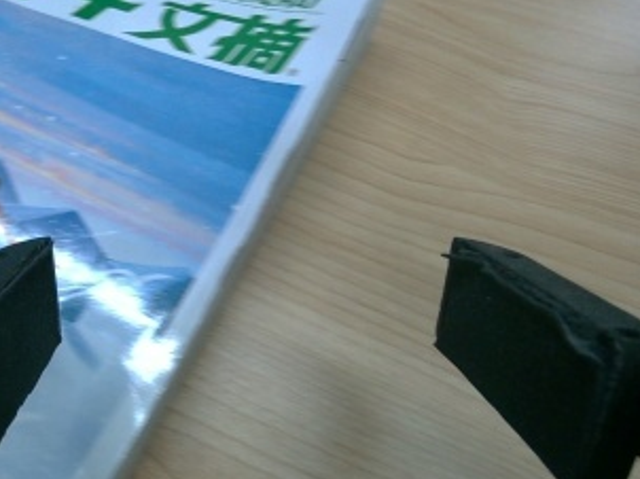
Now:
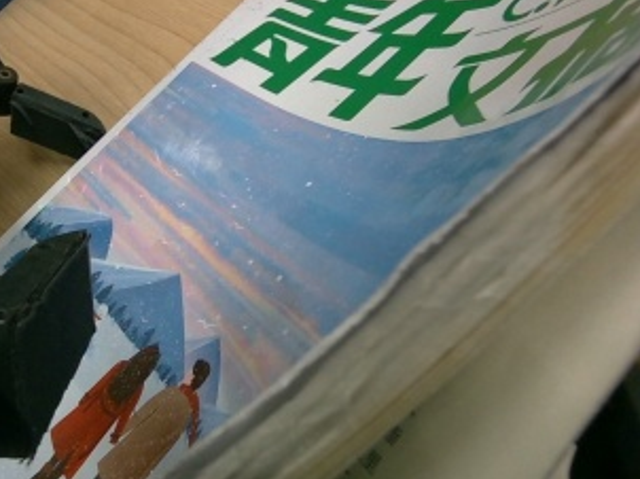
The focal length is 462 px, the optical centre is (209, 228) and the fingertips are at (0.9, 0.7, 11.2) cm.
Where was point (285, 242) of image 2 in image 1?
[49, 95]
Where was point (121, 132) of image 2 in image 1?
out of view
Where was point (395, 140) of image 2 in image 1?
[128, 41]
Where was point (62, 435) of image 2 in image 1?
out of view
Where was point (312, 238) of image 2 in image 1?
[75, 93]
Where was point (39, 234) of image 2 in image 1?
out of view
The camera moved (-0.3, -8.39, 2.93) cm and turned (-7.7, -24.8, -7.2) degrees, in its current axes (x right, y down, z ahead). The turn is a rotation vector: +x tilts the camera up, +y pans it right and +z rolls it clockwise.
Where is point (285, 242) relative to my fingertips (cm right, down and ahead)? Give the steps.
In image 1: (49, 95)
Lens distortion: small
With the camera's turn undone = (49, 95) rotated by (7.7, 24.8, 7.2) degrees = (274, 25)
Disparity in y = 25 − 242 = -217 px
Pixels from centre = 25 − 228 = -203 px
Depth = (focal length × move down − pixels from centre × move ahead) ÷ disparity = (462 × (-8.39) − (-203) × 2.93) ÷ (-217) = (-3876.18 − (-594.79)) ÷ (-217) = -3281.39 ÷ (-217) = 15.1 cm
Right of the camera = (x − centre x) × depth ÷ focal length = (285 − 209) × 15.1 ÷ 462 = 2.5 cm
Down from the camera = (y − centre y) × depth ÷ focal length = (242 − 228) × 15.1 ÷ 462 = 0.5 cm
From the fingertips = (right, down, depth) − fingertips = (2.5, 0.5, 15.1) − (0.9, 0.7, 11.2) = (1.6, -0.2, 3.9) cm
Between the fingers? no
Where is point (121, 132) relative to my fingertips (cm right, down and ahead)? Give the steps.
In image 1: out of view, so can't triangulate
Depth by eye ≈ 18.9 cm
Right of the camera = (x − centre x) × depth ÷ focal length = (121 − 209) × 18.9 ÷ 462 = -3.6 cm
Down from the camera = (y − centre y) × depth ÷ focal length = (132 − 228) × 18.9 ÷ 462 = -3.9 cm
From the fingertips = (right, down, depth) − fingertips = (-3.6, -3.9, 18.9) − (0.9, 0.7, 11.2) = (-4.5, -4.6, 7.7) cm
Between the fingers? no
